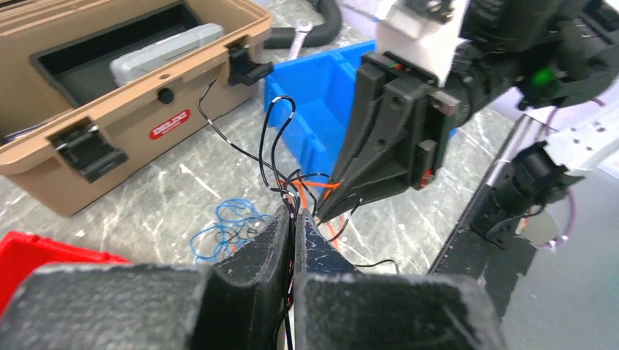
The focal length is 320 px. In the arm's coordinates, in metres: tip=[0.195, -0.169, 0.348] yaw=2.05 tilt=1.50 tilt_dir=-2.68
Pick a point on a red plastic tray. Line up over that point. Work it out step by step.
Red plastic tray: at (28, 251)
Spot straight below the gripper: (272, 333)
Error right in the image ≈ -0.311 m
Error up in the image ≈ 0.075 m
Image right, in the arm's axes = (cos(yaw), sin(yaw)) = (cos(2.05), sin(2.05)) = (-0.461, 0.887)
Image up, in the arm's axes = (-sin(yaw), cos(yaw)) = (-0.887, -0.461)
Move = error right · image right + error up · image up = -0.311 · (-0.461, 0.887) + 0.075 · (-0.887, -0.461) = (0.077, -0.310) m
Target = tip + move = (0.195, -0.169) + (0.077, -0.310) = (0.272, -0.479) m
Distance to move = √(0.077² + (-0.310)²) = 0.319 m
Lined up before the move (within 0.02 m)? 0.319 ≥ 0.02, so no
